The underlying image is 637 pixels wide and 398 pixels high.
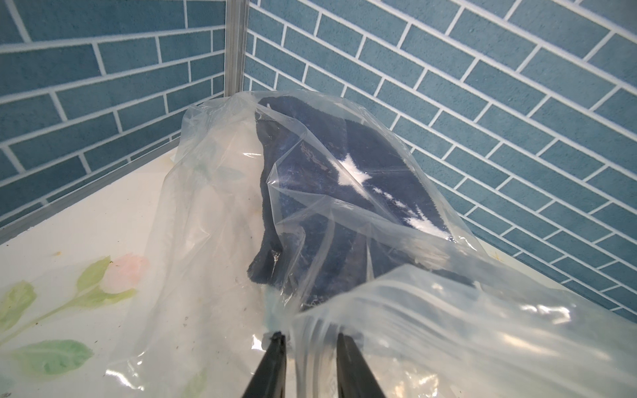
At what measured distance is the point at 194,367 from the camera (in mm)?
210

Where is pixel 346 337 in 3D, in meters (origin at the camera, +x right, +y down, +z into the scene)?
(0.014, 0.047, 0.090)

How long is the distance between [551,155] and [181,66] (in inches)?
26.02

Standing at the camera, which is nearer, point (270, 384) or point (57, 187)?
point (270, 384)

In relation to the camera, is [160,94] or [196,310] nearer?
[196,310]

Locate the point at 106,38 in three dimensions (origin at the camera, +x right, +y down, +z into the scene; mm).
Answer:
(-253, -203, 276)

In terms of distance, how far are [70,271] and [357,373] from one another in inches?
12.04

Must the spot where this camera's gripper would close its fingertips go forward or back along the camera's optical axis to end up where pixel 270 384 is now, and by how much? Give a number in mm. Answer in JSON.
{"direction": "back", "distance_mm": 29}

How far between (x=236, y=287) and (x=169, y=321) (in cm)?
7.1

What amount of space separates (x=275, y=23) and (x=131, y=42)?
0.817ft

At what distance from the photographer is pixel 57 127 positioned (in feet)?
0.890

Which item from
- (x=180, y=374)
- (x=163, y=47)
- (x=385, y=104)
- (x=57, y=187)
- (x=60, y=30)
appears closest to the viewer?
(x=180, y=374)

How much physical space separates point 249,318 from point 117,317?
0.125 meters

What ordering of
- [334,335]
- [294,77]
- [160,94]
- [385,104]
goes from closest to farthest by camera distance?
1. [334,335]
2. [160,94]
3. [385,104]
4. [294,77]

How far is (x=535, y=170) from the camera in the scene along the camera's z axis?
40.9 centimetres

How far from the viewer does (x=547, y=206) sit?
0.434 metres

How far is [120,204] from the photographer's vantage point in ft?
0.947

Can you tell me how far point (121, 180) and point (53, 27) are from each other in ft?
0.517

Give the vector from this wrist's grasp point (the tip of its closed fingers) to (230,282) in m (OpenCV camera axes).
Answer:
(-0.098, 0.028, 0.174)

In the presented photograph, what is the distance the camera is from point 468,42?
1.143ft

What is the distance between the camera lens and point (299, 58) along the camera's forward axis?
0.451 meters

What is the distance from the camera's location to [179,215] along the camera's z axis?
304 millimetres

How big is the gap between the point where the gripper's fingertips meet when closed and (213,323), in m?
0.186

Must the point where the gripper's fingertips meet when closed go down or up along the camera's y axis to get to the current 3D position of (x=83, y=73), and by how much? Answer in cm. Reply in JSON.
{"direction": "up", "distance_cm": 21.1}

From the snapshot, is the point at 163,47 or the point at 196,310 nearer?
the point at 196,310

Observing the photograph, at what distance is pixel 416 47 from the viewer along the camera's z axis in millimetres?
375

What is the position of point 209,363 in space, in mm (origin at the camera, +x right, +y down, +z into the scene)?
(-98, 136, 216)
